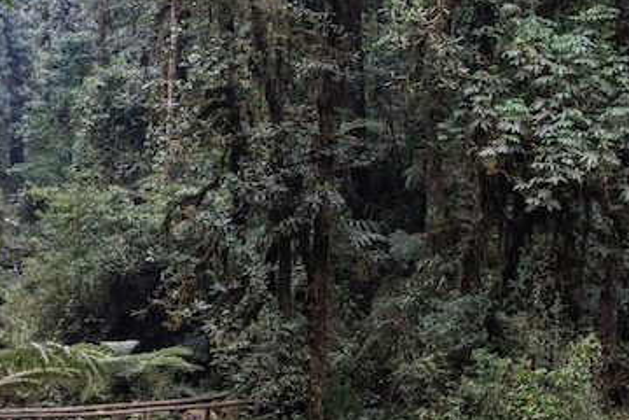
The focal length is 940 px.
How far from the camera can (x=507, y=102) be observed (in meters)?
11.9

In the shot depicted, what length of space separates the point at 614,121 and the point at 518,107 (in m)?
1.26

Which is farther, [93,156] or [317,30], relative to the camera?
[93,156]

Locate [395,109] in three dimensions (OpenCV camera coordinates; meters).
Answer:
(1.49, -1.87, 18.35)

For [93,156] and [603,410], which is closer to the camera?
[603,410]

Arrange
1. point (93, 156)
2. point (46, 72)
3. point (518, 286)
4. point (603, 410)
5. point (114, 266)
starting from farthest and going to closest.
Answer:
point (46, 72), point (93, 156), point (114, 266), point (518, 286), point (603, 410)

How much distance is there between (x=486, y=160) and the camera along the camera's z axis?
39.8 ft

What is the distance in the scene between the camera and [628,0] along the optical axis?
1472 cm

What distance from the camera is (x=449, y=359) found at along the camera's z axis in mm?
12043

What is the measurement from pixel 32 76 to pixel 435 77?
24.7 m

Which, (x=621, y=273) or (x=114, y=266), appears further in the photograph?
(x=114, y=266)

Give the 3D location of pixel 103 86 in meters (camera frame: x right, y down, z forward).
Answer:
(-5.03, -2.93, 22.20)

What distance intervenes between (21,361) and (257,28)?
558 centimetres

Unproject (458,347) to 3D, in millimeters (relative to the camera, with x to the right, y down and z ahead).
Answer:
(1793, 1742, 11999)

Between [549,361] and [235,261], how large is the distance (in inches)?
190

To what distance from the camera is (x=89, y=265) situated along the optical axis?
17.4 meters

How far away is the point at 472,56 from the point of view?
13.3 meters

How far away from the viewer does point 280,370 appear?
12.1 m

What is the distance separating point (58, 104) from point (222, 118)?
1613cm

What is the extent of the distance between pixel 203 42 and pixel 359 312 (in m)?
4.78

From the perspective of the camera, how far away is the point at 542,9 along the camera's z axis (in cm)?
1498

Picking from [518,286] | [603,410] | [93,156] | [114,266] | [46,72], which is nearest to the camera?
[603,410]

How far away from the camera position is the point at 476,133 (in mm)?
12760
